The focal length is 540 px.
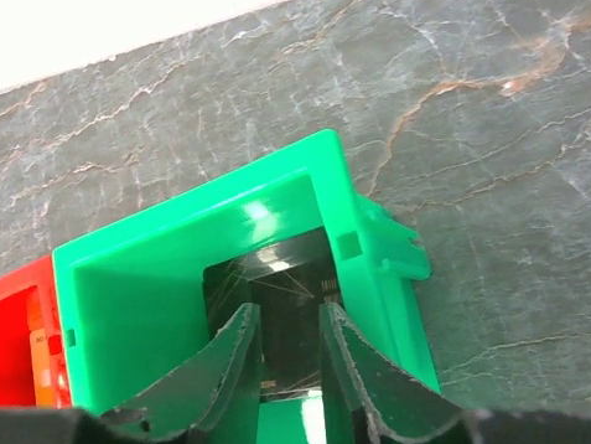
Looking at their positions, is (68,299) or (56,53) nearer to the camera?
(68,299)

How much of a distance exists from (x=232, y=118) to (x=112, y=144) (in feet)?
0.273

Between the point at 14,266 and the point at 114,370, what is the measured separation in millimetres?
182

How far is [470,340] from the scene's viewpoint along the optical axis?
0.203m

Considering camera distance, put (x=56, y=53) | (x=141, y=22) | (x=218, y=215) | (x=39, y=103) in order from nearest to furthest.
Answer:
1. (x=218, y=215)
2. (x=141, y=22)
3. (x=56, y=53)
4. (x=39, y=103)

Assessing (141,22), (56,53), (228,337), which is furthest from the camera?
(56,53)

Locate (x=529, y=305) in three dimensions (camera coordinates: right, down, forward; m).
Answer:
(0.086, 0.031, 0.196)

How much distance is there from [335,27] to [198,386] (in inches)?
8.05

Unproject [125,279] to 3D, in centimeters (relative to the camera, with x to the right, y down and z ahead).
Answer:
(-6.8, 2.3, 21.3)

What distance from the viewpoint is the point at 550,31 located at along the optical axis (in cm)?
20.7

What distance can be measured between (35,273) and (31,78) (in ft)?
0.643

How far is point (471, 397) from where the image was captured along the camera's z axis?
0.200 metres

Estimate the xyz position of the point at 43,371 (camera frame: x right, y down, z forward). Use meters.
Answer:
(-0.135, 0.080, 0.281)

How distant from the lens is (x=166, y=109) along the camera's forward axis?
293 millimetres

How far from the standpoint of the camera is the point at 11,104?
0.359m

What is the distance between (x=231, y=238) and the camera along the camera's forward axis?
0.205 metres

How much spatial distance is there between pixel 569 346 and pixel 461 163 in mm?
80

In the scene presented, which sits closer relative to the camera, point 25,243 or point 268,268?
point 268,268

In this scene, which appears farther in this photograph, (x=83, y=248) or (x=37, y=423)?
(x=83, y=248)

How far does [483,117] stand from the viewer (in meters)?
0.214

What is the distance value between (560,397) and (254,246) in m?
0.128

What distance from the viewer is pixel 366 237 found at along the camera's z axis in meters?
0.147

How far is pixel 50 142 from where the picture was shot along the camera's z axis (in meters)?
0.335
